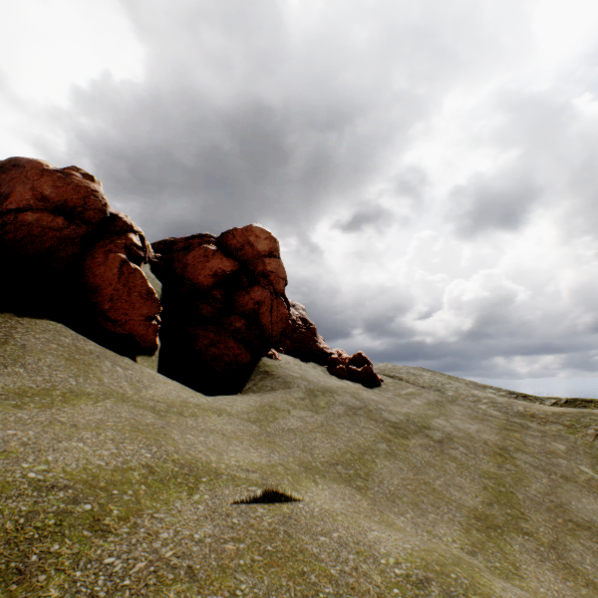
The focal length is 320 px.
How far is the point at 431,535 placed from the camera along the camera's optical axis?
20.7 feet

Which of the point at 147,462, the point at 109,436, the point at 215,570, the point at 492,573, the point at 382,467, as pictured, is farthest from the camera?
the point at 382,467

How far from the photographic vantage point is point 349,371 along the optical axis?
727 inches

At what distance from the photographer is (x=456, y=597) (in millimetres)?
3911

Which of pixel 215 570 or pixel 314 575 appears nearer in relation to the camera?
pixel 215 570

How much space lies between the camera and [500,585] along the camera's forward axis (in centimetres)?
473

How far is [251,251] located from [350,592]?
58.4ft

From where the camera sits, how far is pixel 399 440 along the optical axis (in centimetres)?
1111

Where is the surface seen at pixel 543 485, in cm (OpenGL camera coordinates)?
(798, -609, -1029)

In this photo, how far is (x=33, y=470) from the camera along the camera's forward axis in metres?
3.76

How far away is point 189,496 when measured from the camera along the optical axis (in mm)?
4285

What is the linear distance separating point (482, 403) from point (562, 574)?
30271 mm

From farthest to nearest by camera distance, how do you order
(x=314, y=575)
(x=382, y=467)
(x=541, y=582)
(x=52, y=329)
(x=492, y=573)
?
(x=382, y=467) > (x=52, y=329) > (x=541, y=582) > (x=492, y=573) > (x=314, y=575)

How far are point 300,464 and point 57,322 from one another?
719 cm

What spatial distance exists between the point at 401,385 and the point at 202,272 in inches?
523

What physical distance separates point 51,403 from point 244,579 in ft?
15.3

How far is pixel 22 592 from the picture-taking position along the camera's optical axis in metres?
2.61

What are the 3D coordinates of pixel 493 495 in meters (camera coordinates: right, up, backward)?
(5.55, -5.61, -9.03)

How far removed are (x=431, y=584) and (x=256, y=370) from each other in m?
11.3

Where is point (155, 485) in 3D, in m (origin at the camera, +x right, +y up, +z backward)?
(-1.88, -2.46, -4.28)

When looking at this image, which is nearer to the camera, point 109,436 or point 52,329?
point 109,436

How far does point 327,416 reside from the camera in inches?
451

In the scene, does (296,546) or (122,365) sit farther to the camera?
(122,365)
